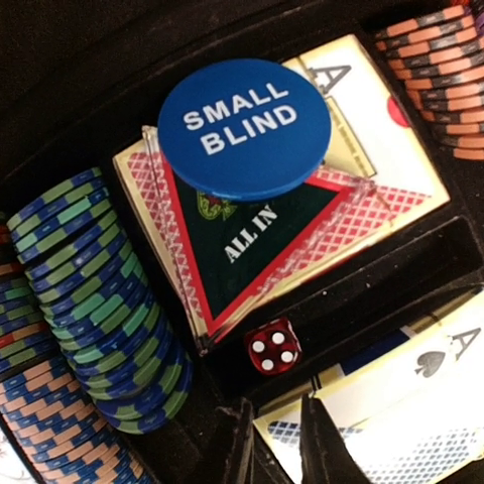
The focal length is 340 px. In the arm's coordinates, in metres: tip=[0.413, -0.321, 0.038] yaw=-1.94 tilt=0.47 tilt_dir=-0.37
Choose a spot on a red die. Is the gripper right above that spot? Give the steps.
Red die: pixel (272, 343)
Going straight down, the gripper lands at: (276, 397)
Offset right in the image ≈ -0.001 m
Offset up in the image ≈ 0.018 m
Image right, in the arm's axes = (cos(yaw), sin(yaw)) = (cos(-1.94), sin(-1.94)) = (-0.361, -0.933)
Image up, in the arm's axes = (-sin(yaw), cos(yaw)) = (0.933, -0.361)
Move = offset right × image right + offset up × image up = -0.001 × (-0.361, -0.933) + 0.018 × (0.933, -0.361) = (0.017, -0.006) m
New position = tip + move = (0.413, -0.321) + (0.017, -0.006) = (0.430, -0.327) m
Length of the move = √(0.017² + (-0.006)²) = 0.018 m
Lined up (within 0.02 m)? 0.018 < 0.02, so yes
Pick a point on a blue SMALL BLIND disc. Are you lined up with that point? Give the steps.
Blue SMALL BLIND disc: pixel (245, 125)
Going straight down, the gripper lands at: (276, 397)
Offset right in the image ≈ -0.008 m
Offset up in the image ≈ 0.082 m
Image right, in the arm's axes = (cos(yaw), sin(yaw)) = (cos(-1.94), sin(-1.94)) = (-0.361, -0.933)
Image up, in the arm's axes = (-sin(yaw), cos(yaw)) = (0.933, -0.361)
Move = offset right × image right + offset up × image up = -0.008 × (-0.361, -0.933) + 0.082 × (0.933, -0.361) = (0.079, -0.022) m
New position = tip + move = (0.413, -0.321) + (0.079, -0.022) = (0.492, -0.343) m
Length of the move = √(0.079² + (-0.022)²) = 0.082 m
Lined up (within 0.02 m)? 0.082 ≥ 0.02, so no
